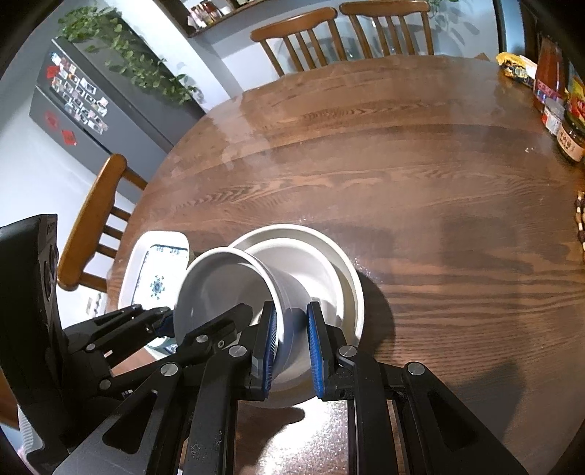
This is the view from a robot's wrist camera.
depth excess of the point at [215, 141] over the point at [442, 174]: 23.8 cm
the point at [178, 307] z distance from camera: 13.0 cm
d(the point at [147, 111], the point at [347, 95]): 115.7 cm
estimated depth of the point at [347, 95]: 33.0 cm
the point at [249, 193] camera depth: 30.7 cm
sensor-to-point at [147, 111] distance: 88.4 cm
